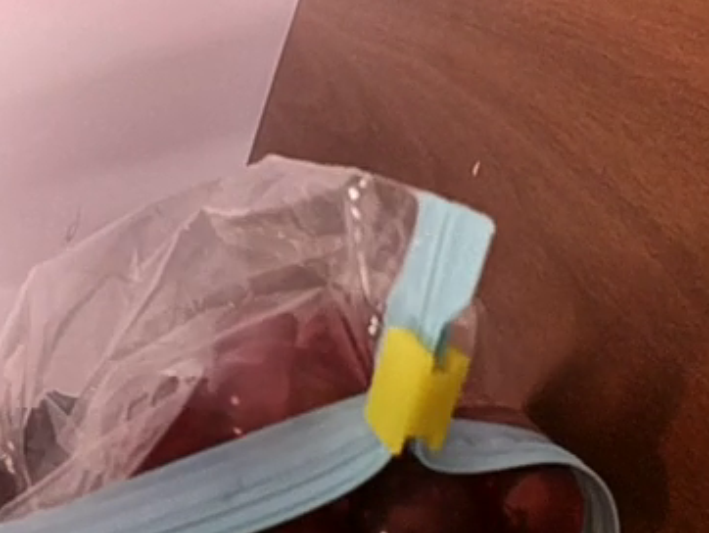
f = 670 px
From where the picture was taken, the surface at (557, 314) is about 15.5 cm away.
The surface at (469, 157) and the surface at (557, 314) are 7.4 cm apart.
Going straight from the surface at (104, 55) to the surface at (400, 42) covers 34.8 cm.
The depth of the surface at (200, 124) is 57.3 cm.
By my estimate, the surface at (104, 55) is 52.8 cm from the camera.
From the surface at (18, 265) to the surface at (200, 124) it is 22.8 cm.
The camera depth at the surface at (469, 157) is 21.1 cm.
In this photo, of the surface at (641, 298) and the surface at (400, 42), the one closer to the camera is the surface at (641, 298).
